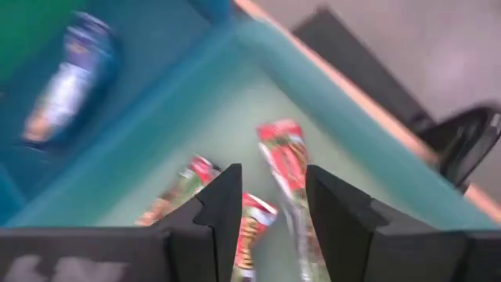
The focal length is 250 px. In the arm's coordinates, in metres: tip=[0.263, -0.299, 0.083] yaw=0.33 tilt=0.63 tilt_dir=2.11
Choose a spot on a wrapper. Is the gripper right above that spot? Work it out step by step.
Wrapper: at (282, 147)
Where the gripper would land: (278, 191)
Gap right in the picture ≈ 0.003 m
Gap up in the picture ≈ 0.028 m
Picture right, in the arm's axes = (cos(yaw), sin(yaw)) = (cos(0.33), sin(0.33)) = (0.946, 0.324)
Picture up, in the arm's axes = (-sin(yaw), cos(yaw)) = (-0.324, 0.946)
Move = gap right · picture right + gap up · picture up = 0.003 · (0.946, 0.324) + 0.028 · (-0.324, 0.946) = (-0.006, 0.027) m
New position = tip + move = (0.263, -0.299) + (-0.006, 0.027) = (0.257, -0.272) m
Distance to move = √((-0.006)² + 0.027²) = 0.028 m
Lined up (within 0.02 m)? 0.028 ≥ 0.02, so no
